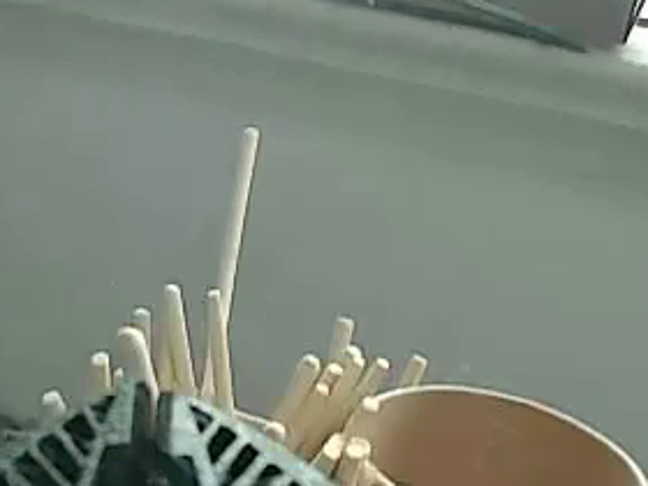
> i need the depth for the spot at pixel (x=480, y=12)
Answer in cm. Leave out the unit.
44.2
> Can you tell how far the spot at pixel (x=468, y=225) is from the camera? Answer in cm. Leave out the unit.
49.4
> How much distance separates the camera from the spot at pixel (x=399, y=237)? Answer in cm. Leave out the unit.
50.4
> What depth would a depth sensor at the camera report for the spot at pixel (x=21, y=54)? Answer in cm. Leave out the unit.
51.6
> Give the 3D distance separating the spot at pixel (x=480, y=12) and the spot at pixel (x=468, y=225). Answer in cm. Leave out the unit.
10.2
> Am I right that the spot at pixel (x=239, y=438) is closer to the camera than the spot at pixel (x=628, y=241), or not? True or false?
true
